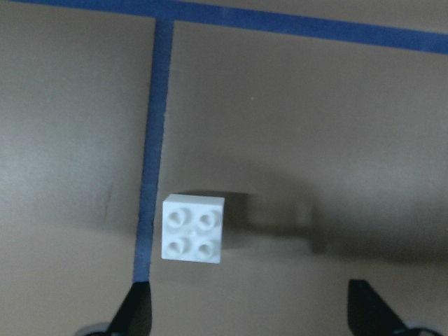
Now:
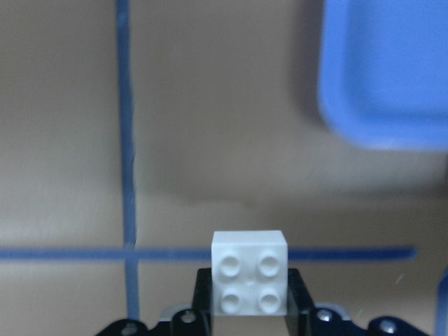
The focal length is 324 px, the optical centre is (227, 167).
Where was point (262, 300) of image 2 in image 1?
moved
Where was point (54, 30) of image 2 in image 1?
out of view
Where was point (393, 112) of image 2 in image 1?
out of view
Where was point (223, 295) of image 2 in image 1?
moved
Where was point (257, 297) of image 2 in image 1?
moved
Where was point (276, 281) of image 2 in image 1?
moved
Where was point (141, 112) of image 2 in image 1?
out of view
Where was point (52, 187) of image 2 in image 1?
out of view
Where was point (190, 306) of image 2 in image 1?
on the gripper
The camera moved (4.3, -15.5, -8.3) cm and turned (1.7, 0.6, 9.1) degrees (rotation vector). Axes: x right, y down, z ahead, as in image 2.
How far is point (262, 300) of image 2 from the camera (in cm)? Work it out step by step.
Same point in image 1: it moved, so can't triangulate
Estimated depth ≈ 14.3 cm
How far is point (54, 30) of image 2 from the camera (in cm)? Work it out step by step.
Same point in image 1: out of view, so can't triangulate
Estimated depth ≈ 23.4 cm
